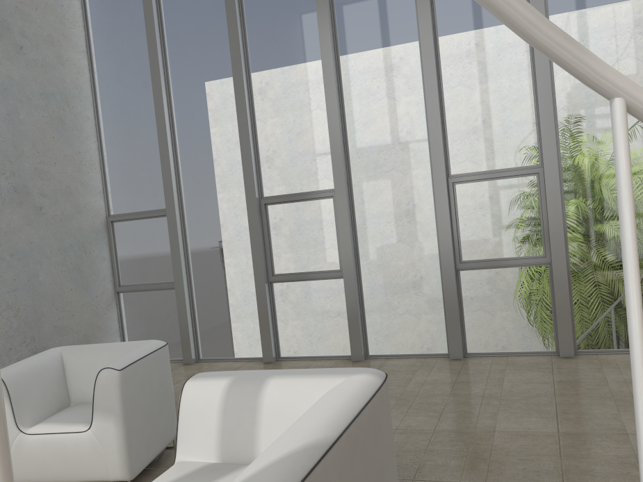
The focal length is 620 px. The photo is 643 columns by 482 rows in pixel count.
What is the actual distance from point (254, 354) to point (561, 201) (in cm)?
324

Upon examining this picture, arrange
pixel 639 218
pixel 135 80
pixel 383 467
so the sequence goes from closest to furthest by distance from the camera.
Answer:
pixel 383 467
pixel 639 218
pixel 135 80

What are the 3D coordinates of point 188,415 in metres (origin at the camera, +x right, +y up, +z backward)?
(-0.59, -0.77, -2.73)

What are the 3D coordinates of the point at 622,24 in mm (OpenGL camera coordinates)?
(2407, 1731, -4941)

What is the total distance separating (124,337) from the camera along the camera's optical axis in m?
6.74

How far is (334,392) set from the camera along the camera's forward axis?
233cm

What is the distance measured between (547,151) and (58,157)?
4553 mm

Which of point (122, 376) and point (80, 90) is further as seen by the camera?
point (80, 90)

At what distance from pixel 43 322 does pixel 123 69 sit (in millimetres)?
2735

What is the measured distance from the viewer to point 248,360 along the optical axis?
20.4 feet

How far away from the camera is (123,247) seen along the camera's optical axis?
6.66 metres

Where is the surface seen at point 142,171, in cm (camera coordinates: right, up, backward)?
(-190, 74, -651)

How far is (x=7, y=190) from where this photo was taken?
17.8ft

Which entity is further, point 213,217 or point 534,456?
point 213,217

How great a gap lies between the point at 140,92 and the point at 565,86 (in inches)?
163

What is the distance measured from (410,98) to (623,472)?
11.7 ft

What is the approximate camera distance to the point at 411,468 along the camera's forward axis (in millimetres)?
3263

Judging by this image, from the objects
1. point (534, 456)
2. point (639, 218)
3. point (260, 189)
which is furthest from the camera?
point (260, 189)

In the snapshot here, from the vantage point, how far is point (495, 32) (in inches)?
207

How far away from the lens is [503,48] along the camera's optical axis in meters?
5.25

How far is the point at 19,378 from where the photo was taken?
3.46 meters

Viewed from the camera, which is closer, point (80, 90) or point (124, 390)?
point (124, 390)

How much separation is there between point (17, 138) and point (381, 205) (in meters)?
3.37
